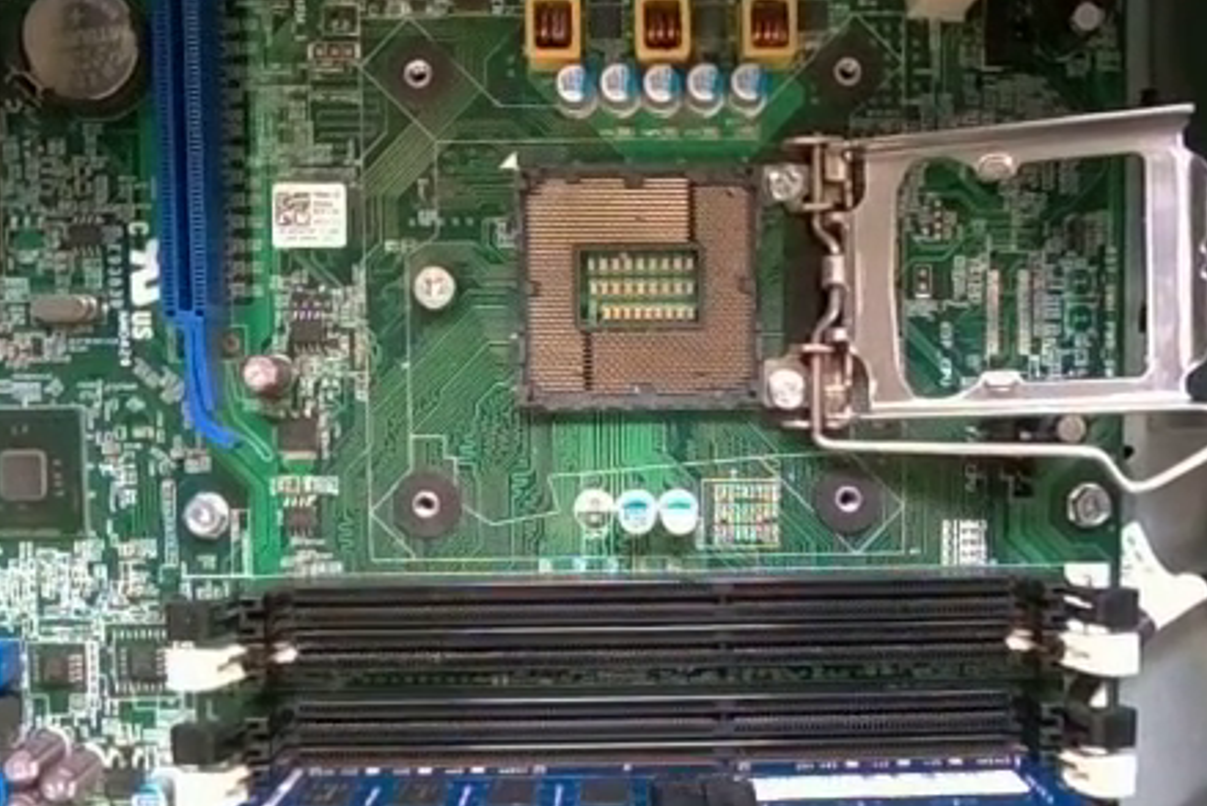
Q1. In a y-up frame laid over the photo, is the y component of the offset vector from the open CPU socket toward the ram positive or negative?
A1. negative

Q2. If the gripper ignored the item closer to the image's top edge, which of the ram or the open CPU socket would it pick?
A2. the ram

